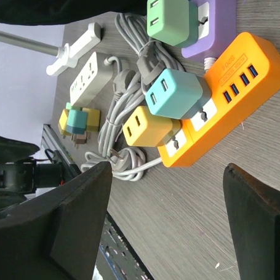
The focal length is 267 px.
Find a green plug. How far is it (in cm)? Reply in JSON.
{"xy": [171, 12], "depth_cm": 24.0}
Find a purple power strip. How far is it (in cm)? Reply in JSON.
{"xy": [219, 12], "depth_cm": 25.0}
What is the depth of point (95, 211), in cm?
11.9
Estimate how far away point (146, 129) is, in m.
0.251
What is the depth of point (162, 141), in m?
0.280
